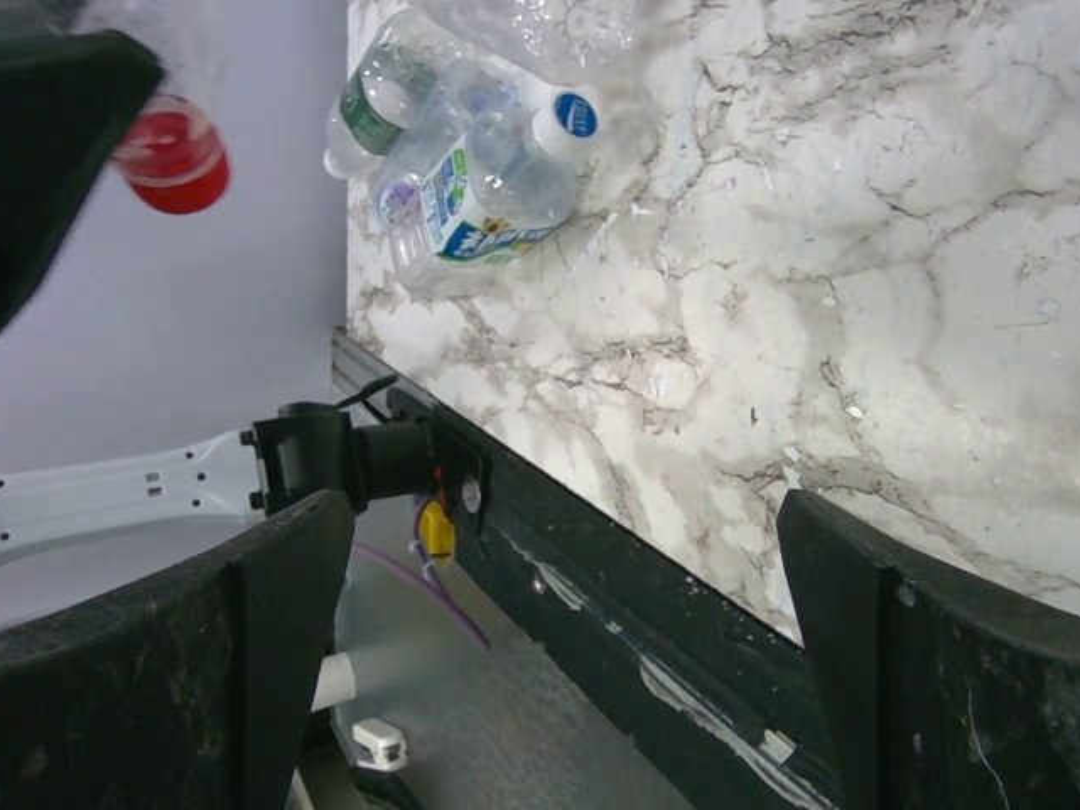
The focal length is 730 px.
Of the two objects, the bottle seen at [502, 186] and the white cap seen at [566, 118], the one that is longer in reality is the bottle.
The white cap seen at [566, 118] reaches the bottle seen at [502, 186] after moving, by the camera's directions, 3.6 centimeters to the left, 2.5 centimeters down and 2.8 centimeters forward.
